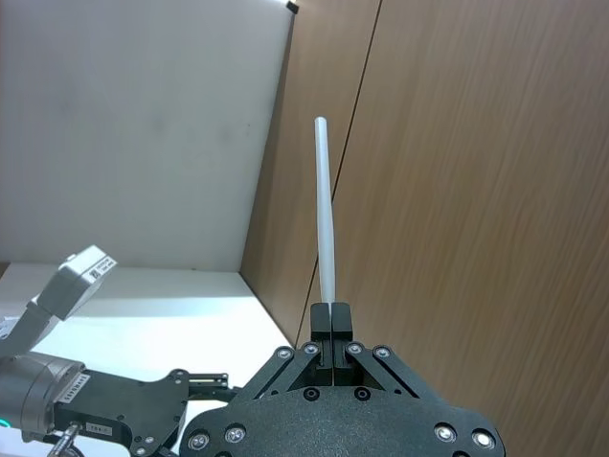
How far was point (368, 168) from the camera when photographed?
0.56 metres

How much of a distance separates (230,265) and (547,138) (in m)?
0.79

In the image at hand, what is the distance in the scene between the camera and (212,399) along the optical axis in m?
0.35

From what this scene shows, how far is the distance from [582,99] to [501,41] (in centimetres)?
11.2

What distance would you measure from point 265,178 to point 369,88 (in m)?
0.39

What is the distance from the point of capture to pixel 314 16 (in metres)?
0.74

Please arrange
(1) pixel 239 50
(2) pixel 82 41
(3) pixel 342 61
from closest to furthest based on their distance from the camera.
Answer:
(3) pixel 342 61 → (2) pixel 82 41 → (1) pixel 239 50

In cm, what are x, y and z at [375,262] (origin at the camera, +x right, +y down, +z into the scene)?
(10.0, 4.8, 52.8)

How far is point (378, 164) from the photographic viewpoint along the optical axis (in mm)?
539

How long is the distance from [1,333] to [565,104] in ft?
1.64

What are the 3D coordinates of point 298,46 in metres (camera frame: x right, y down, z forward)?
(-0.013, -0.388, 0.799)

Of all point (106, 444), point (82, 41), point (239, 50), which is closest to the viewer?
point (106, 444)

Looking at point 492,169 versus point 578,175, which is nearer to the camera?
point 578,175

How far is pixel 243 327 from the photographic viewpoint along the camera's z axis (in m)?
0.74

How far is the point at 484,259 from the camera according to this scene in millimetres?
380

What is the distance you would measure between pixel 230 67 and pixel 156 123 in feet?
0.65

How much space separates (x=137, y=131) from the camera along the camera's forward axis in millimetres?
787

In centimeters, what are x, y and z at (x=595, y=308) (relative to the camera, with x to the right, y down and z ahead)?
(22.8, 6.3, 29.2)

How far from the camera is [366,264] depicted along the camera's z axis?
547 mm

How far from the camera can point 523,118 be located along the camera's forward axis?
1.168ft

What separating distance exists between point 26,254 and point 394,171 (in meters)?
0.77

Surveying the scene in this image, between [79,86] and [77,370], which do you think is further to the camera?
[79,86]

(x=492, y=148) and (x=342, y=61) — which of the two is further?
(x=342, y=61)
